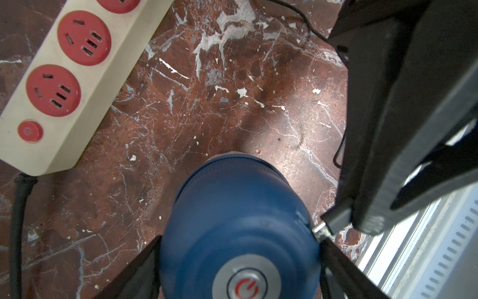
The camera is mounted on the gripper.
In its own frame, the gripper should go toward the power strip by 6.1 inches to the left and 1.3 inches up.
The forward offset of the power strip from the gripper's fingertips along the gripper's axis is 2.3 inches.
